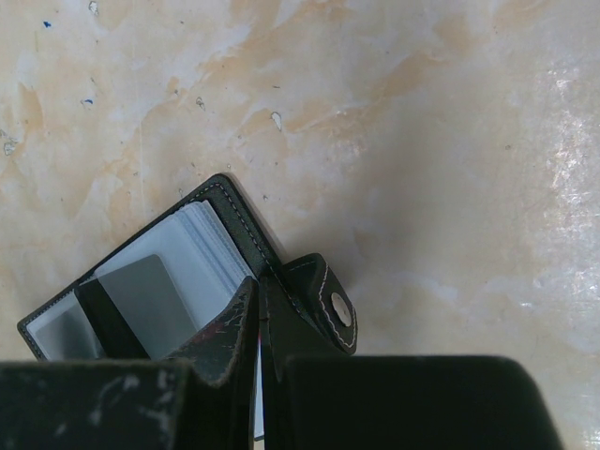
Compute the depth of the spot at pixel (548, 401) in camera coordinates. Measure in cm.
13.4 cm.

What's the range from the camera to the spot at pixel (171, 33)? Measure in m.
Looks like 0.140 m.

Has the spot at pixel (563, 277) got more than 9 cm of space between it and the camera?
yes

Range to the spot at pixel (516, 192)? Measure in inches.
Close to 4.7 in.

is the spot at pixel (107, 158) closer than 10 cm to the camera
no

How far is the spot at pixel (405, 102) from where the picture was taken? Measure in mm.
The depth is 123 mm.

